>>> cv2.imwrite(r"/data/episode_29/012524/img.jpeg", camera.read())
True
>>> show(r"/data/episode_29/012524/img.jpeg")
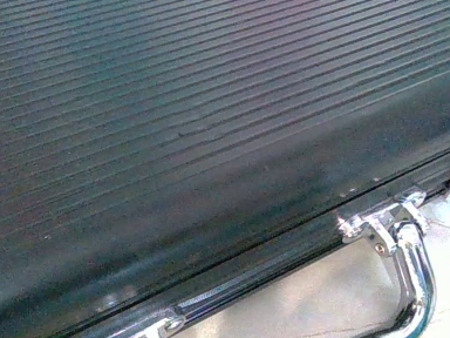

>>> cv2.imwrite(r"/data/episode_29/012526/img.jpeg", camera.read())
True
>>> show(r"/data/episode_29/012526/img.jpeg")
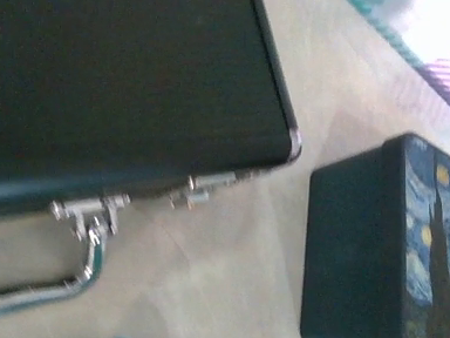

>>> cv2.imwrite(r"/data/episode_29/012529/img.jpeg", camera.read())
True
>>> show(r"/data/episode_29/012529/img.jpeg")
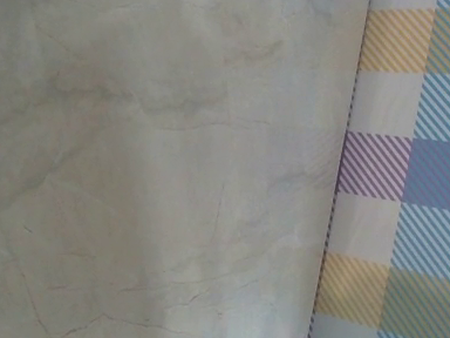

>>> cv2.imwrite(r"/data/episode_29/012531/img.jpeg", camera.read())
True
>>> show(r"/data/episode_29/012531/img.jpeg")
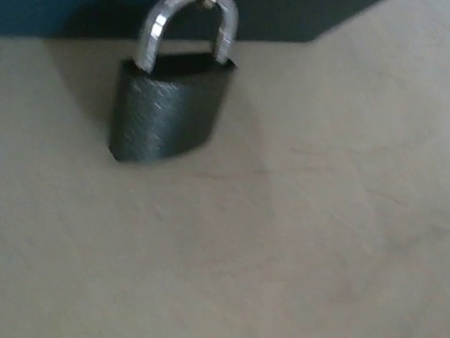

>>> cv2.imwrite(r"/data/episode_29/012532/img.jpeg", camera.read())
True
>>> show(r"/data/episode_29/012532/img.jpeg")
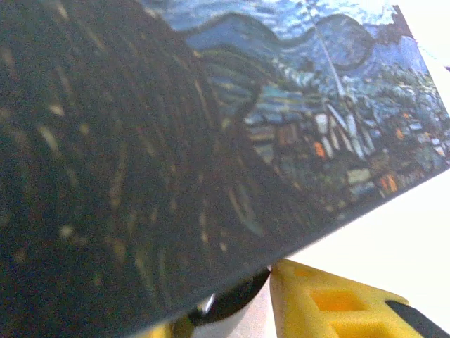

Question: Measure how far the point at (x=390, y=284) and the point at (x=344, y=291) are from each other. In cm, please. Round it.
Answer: 14

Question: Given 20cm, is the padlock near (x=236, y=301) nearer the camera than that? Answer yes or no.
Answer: yes

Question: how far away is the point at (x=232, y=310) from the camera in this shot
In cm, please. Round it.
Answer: 9

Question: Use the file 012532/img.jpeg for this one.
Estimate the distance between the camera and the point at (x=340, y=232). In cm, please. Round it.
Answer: 17

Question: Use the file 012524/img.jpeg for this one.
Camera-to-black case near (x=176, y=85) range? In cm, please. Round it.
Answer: 14

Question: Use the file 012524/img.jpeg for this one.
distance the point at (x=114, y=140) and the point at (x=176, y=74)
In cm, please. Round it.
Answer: 3

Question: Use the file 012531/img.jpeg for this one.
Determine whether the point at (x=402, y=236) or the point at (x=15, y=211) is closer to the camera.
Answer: point at (x=15, y=211)

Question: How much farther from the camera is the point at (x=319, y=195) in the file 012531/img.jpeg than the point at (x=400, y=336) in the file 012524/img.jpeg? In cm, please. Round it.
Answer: 2

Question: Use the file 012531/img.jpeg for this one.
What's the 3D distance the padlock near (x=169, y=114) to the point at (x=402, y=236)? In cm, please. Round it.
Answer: 12

